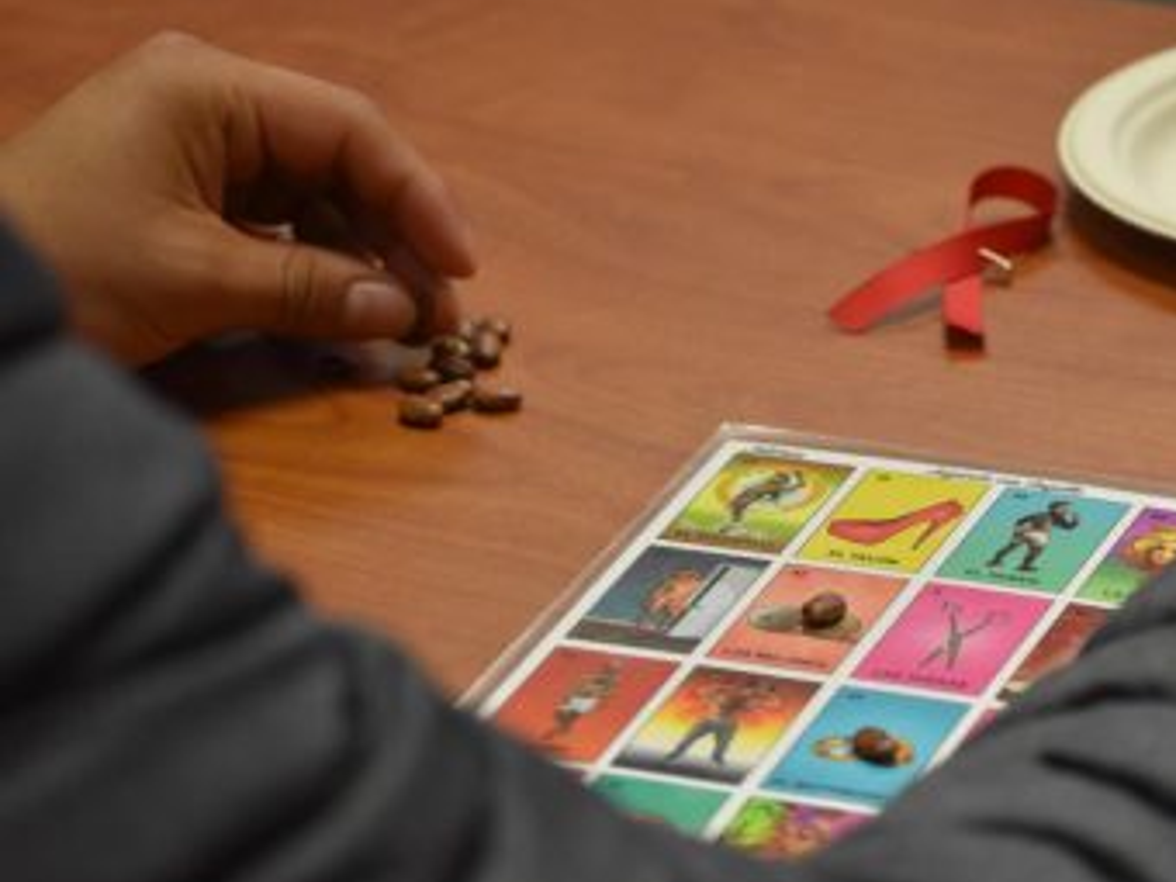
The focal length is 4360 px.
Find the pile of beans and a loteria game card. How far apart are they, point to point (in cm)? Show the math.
Pile of beans: pixel (458, 375), depth ≈ 135.7 cm
Loteria game card: pixel (821, 631), depth ≈ 121.6 cm
Offset across the image ≈ 13.7 cm
Depth offset = 135.7 - 121.6 = 14.1 cm
Distance = sqrt(offset across the image^2 + depth offset^2) = sqrt(13.7^2 + 14.1^2) = 19.7 cm
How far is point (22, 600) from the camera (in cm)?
85.6
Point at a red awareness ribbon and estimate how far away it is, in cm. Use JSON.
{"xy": [956, 257], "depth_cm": 141.1}
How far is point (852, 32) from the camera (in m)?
1.592
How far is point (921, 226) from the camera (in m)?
1.444
